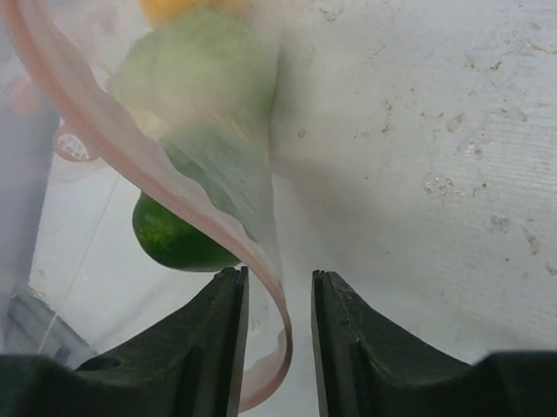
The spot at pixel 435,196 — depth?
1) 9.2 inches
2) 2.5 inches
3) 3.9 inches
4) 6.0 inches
1

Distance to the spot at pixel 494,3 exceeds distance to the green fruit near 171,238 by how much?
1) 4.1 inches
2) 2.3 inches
2

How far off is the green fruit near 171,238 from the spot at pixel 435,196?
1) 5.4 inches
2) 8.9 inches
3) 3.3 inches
1

